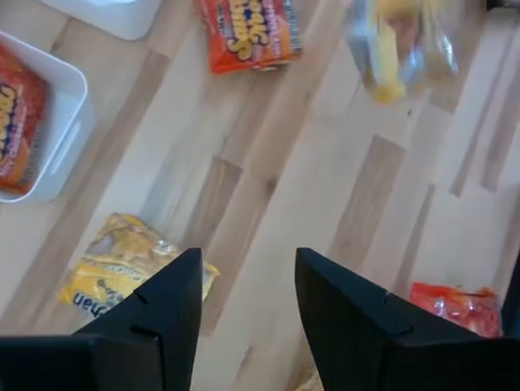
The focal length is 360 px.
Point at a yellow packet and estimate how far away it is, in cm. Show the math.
Location: (130, 275)
Edge pixels: (90, 312), (149, 228)
Size in the image = sqrt((149 - 90)**2 + (312 - 228)**2) = 103 px
Actual size ~ 10.0 cm
Distance from the camera = focal length * actual size / size in the image = 360 * 10.0 / 103 = 35.0 cm
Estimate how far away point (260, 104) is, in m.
0.436
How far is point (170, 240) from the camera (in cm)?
40.2
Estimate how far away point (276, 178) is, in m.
0.425
